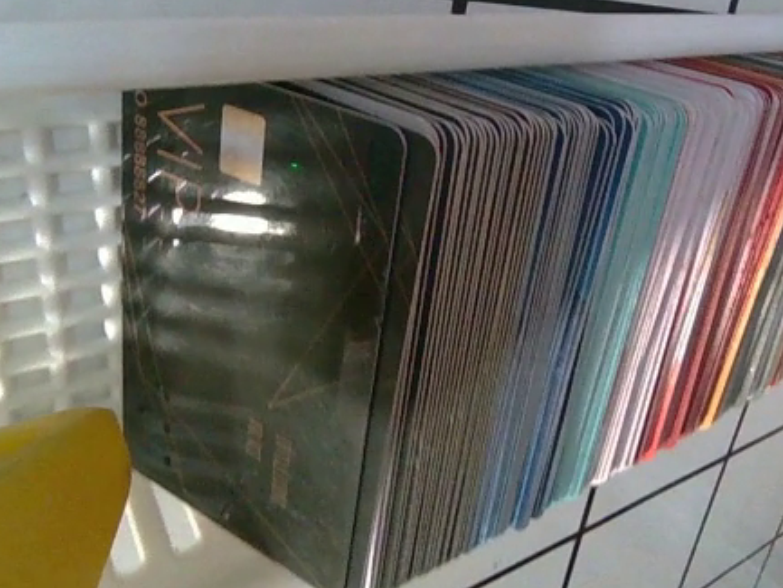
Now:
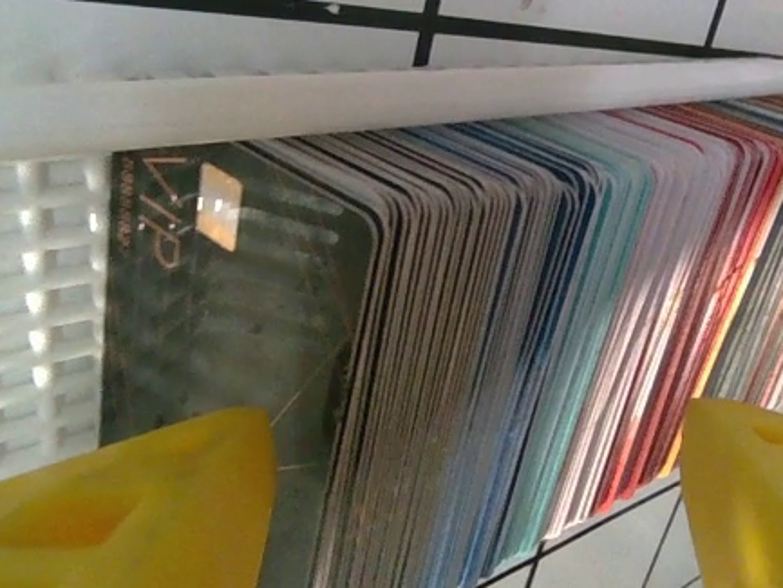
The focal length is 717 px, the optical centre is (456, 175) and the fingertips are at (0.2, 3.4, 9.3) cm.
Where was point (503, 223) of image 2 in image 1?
[546, 154]
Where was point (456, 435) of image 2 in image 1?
[506, 365]
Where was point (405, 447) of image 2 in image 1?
[460, 375]
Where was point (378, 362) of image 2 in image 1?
[434, 284]
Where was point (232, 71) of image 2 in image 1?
[274, 16]
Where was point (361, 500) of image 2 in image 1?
[419, 425]
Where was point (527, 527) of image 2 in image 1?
[575, 466]
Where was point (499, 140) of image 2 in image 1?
[537, 84]
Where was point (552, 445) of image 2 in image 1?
[597, 384]
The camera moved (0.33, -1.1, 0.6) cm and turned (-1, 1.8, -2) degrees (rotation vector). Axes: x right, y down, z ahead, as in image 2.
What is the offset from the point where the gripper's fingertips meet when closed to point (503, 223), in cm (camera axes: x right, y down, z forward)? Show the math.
Same point in image 1: (546, 154)
Lens distortion: small
Corrected for the turn = (546, 154) rotated by (1, -1.8, 2) degrees = (524, 144)
Shift in y = 144 - 223 = -79 px
Pixels from centre = 144 - 175 = -31 px
Depth = (focal length · move down - pixels from centre · move ahead) / shift = (717 · (-1.1) - (-31) · 0.6) / (-79) = (-788.7 - (-18.6)) / (-79) = -770.1 / (-79) = 9.7 cm
Right of the camera = (x - centre x) · depth / focal length = (503 - 456) · 9.7 / 717 = 0.6 cm
Down from the camera = (y - centre y) · depth / focal length = (223 - 175) · 9.7 / 717 = 0.6 cm
Offset = (right, down, depth) - fingertips = (0.6, 0.6, 9.7) - (0.2, 3.4, 9.3) = (0.4, -2.8, 0.4) cm
Between the fingers? no
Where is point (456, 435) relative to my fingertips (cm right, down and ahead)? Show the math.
Same point in image 1: (506, 365)
Lens distortion: small
Corrected for the turn = (506, 365) rotated by (1, -1.8, 2) degrees = (477, 353)
Shift in y = 353 - 435 = -82 px
Pixels from centre = 353 - 175 = 178 px
Depth = (focal length · move down - pixels from centre · move ahead) / shift = (717 · (-1.1) - 178 · 0.6) / (-82) = (-788.7 - 106.8) / (-82) = -895.5 / (-82) = 10.9 cm
Right of the camera = (x - centre x) · depth / focal length = (456 - 456) · 10.9 / 717 = 0.0 cm
Down from the camera = (y - centre y) · depth / focal length = (435 - 175) · 10.9 / 717 = 4.0 cm
Offset = (right, down, depth) - fingertips = (0.0, 4.0, 10.9) - (0.2, 3.4, 9.3) = (-0.2, 0.6, 1.6) cm
Between the fingers? maybe
